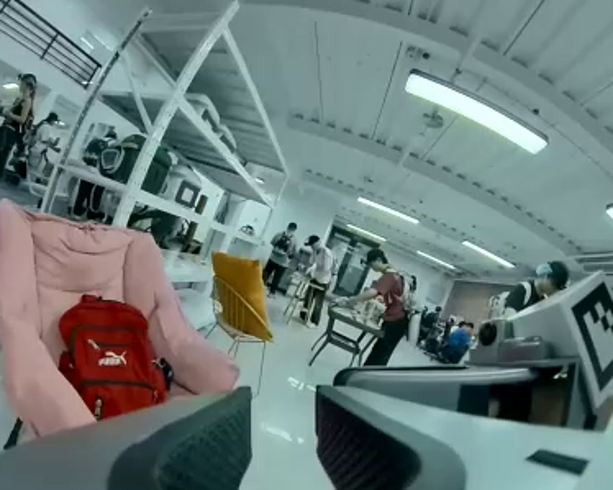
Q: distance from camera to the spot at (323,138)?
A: It's about 337.0 cm away.
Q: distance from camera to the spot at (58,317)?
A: It's about 49.8 cm away.
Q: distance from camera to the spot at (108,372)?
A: It's about 46.0 cm away.
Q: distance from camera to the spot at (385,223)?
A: It's about 473.0 cm away.
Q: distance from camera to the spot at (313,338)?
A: It's about 328.2 cm away.
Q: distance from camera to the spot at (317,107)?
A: It's about 297.4 cm away.
